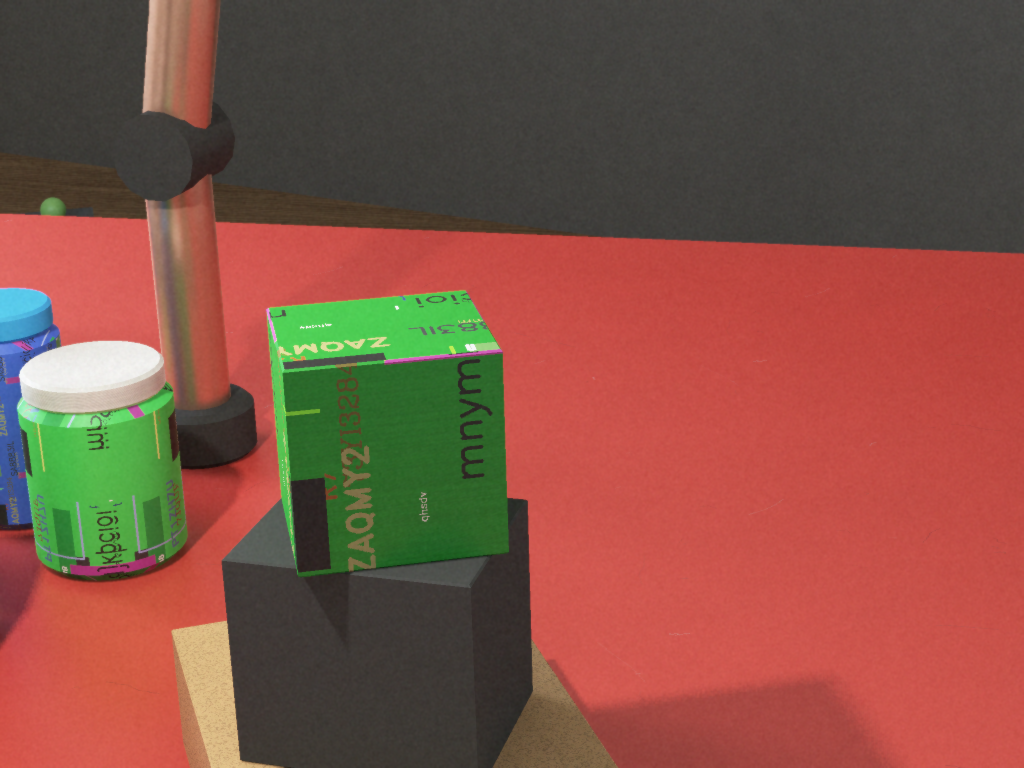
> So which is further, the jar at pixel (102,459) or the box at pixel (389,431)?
the jar
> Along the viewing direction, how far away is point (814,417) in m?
about 1.175 m
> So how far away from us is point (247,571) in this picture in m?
about 0.676 m
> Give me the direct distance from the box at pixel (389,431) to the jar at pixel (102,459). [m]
about 0.354 m
